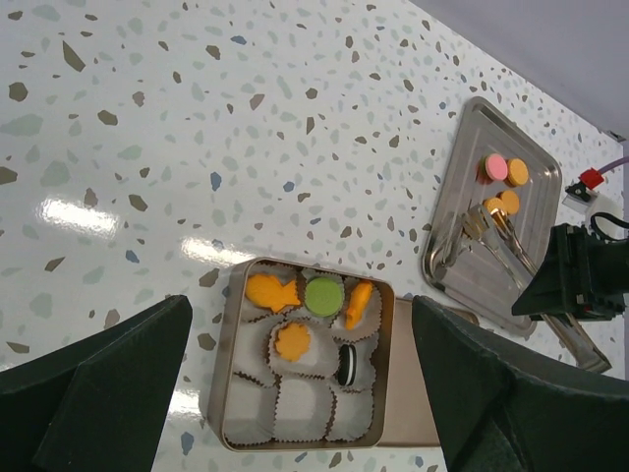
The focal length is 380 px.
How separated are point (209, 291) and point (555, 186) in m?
0.66

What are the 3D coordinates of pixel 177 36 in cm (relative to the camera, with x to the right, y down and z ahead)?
(-16.4, -23.1, 43.3)

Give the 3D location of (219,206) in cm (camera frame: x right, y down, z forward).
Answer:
(-11.3, -3.7, 42.8)

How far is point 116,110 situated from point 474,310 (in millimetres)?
536

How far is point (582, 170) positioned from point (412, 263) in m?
0.50

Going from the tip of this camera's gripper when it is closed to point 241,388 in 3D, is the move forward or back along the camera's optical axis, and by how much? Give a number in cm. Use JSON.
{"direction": "forward", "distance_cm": 25.3}

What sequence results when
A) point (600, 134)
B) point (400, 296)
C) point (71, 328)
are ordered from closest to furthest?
point (71, 328), point (400, 296), point (600, 134)

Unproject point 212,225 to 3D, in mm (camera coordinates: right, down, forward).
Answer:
(-119, -15, 422)

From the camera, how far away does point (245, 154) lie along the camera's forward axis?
451mm

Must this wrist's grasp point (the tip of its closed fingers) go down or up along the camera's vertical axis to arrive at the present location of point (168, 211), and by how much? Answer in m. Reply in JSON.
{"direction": "up", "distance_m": 0.053}

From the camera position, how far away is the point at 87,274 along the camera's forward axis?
1.187ft

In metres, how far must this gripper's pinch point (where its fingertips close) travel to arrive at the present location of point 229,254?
0.29

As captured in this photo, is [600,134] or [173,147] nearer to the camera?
[173,147]

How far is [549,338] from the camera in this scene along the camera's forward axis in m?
0.66

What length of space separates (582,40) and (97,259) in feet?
2.67

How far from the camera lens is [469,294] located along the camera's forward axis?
58.2 centimetres

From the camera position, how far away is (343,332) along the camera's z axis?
44.9 cm

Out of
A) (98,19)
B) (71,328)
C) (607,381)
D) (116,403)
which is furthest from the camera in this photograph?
(98,19)

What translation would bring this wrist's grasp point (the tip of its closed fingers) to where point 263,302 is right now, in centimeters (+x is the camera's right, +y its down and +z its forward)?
(-5.3, 4.4, 26.6)

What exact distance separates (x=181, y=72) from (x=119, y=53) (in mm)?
63

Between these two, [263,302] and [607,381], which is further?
[263,302]

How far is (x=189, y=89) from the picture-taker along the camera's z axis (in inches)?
16.97

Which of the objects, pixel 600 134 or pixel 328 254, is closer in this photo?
pixel 328 254

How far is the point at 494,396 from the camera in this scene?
0.08 meters

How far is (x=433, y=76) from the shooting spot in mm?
616

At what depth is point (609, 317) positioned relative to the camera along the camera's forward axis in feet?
1.39

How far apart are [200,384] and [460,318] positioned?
13.69 inches
